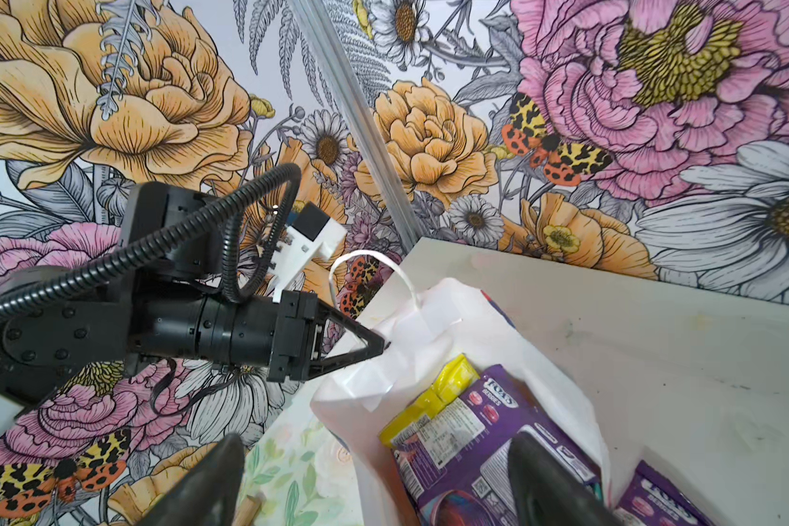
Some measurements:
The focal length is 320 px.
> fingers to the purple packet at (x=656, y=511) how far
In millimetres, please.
Looks like 388 mm.
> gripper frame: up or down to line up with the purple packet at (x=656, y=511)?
For pointing at the purple packet at (x=656, y=511), the required vertical shift in the gripper frame is down.
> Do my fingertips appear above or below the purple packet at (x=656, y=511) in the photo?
The fingertips appear above the purple packet at (x=656, y=511) in the photo.
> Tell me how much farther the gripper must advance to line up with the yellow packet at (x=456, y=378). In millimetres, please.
211 mm.
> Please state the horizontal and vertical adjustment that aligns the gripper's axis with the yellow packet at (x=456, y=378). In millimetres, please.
You'd move 95 mm to the right and 183 mm down.
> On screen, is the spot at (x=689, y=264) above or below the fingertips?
The spot at (x=689, y=264) appears above the fingertips in the picture.
